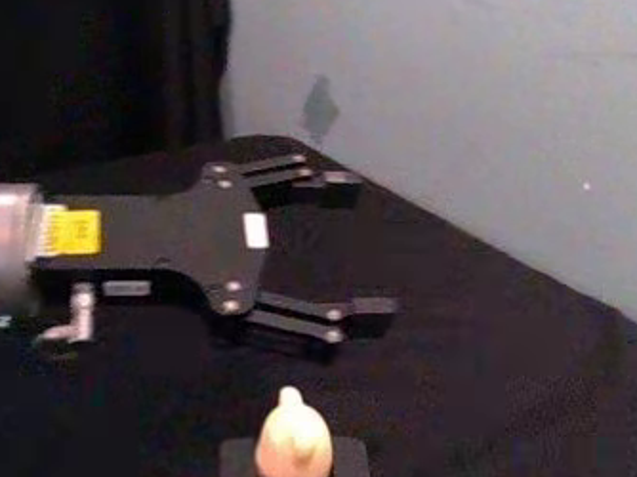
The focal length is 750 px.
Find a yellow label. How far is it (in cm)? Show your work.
Location: (73, 231)
Edges: (42, 231), (100, 231)
Span in pixels = 100 − 42 = 58 px
True span ≈ 2.4 cm
Depth = focal length × true span ÷ span in pixels = 750 × 2.4 ÷ 58 = 31.0 cm
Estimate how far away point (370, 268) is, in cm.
56.9
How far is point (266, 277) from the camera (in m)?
0.561
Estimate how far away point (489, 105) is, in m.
0.570
